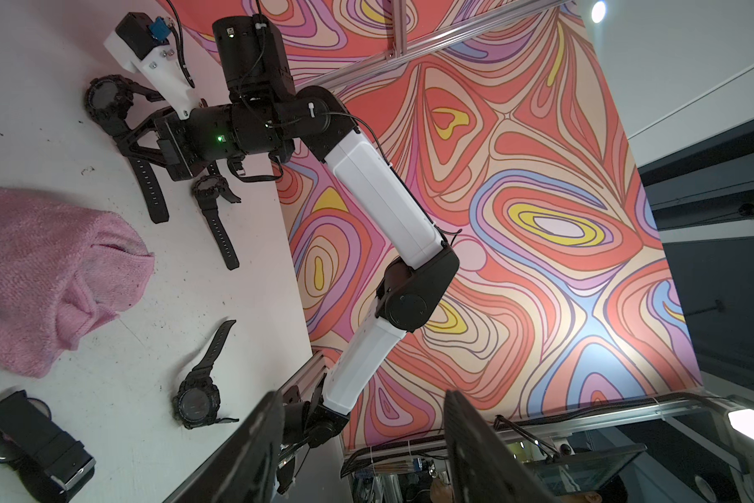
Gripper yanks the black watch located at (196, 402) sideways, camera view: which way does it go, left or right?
right
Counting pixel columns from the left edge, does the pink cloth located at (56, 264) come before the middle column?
yes
